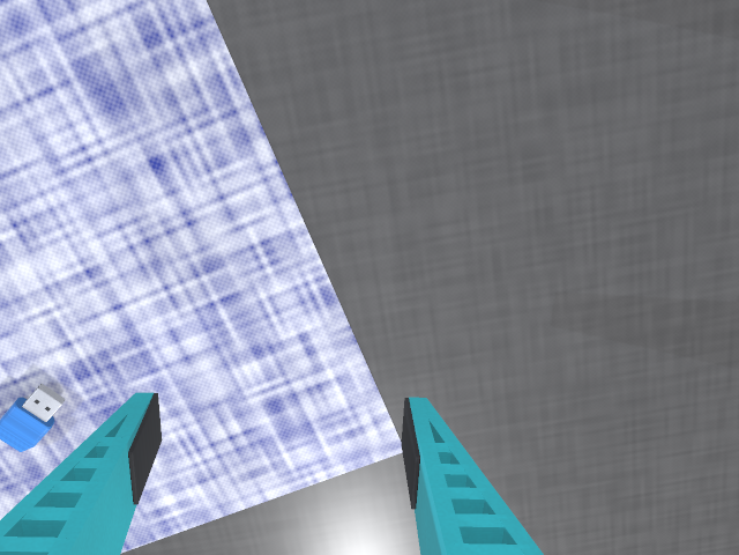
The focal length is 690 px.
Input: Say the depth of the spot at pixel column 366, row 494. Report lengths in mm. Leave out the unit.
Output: 323
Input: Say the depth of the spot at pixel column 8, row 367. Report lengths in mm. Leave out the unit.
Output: 282
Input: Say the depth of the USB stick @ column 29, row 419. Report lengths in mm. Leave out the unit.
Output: 283
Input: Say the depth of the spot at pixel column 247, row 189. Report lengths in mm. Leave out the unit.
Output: 263
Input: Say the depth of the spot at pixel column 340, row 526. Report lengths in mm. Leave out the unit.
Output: 329
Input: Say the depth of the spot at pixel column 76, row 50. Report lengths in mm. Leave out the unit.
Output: 239
